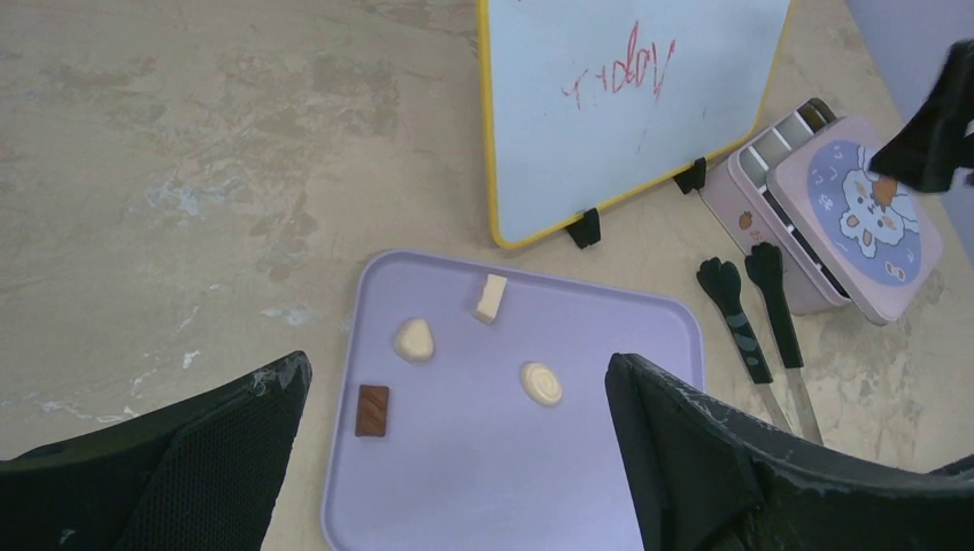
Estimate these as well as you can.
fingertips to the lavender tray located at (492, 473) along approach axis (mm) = 59
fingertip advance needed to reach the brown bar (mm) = 91
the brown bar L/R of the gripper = left
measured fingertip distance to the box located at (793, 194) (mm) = 448
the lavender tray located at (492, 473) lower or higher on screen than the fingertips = lower
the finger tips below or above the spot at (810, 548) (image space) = above
